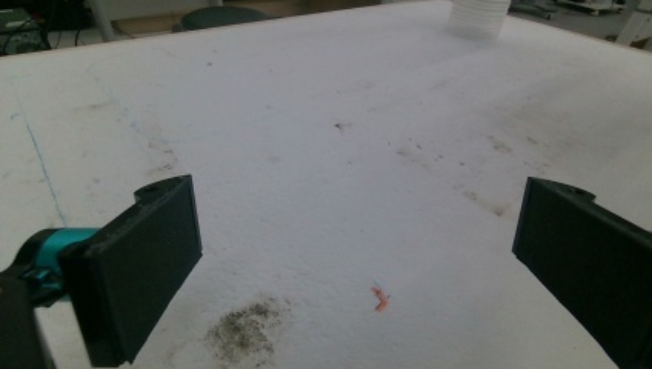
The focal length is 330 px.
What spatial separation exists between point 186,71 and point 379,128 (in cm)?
18.2

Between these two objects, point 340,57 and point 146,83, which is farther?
point 340,57

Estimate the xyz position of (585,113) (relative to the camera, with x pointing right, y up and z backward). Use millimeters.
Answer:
(232, 64, -297)

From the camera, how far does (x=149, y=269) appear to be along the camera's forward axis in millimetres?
72

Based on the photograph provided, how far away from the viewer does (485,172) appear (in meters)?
0.214

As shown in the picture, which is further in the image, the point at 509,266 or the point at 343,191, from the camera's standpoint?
the point at 343,191

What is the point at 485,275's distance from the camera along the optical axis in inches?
5.96

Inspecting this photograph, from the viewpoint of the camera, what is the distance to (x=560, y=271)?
7.6 cm

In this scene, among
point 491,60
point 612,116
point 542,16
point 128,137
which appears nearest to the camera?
point 128,137

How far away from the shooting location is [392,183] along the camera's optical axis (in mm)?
198

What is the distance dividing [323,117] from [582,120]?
0.737 feet

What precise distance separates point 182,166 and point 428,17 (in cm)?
47.2

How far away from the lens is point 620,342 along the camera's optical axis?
62mm

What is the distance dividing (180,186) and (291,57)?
287 millimetres

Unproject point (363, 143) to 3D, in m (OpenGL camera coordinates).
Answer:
(0.025, 0.028, -0.228)

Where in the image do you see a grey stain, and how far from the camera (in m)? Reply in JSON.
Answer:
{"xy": [245, 329], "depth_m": 0.124}

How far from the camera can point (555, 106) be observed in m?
0.303

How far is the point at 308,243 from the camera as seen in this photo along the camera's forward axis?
0.158 metres
